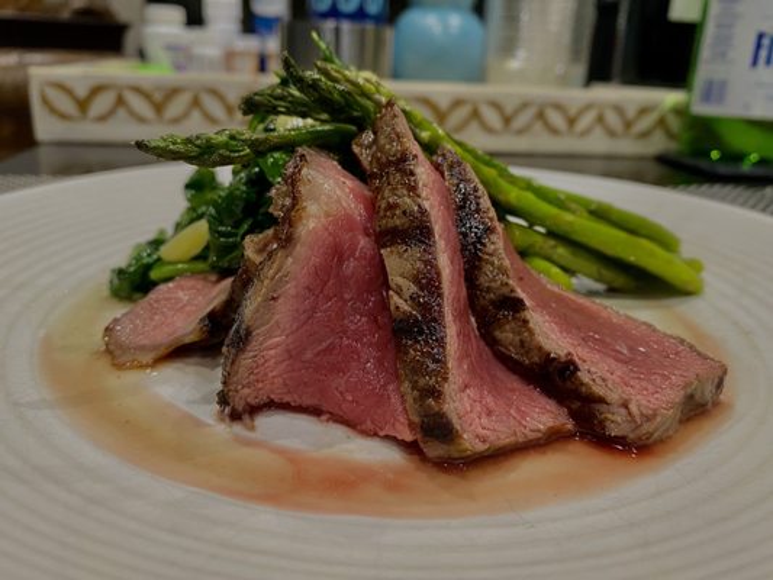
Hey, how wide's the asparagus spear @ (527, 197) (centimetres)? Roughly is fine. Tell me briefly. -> About 1 centimeter, judging by the image.
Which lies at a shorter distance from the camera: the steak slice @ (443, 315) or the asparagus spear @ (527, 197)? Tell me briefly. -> Should be the steak slice.
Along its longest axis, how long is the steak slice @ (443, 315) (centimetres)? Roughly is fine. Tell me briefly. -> 10 centimeters end to end.
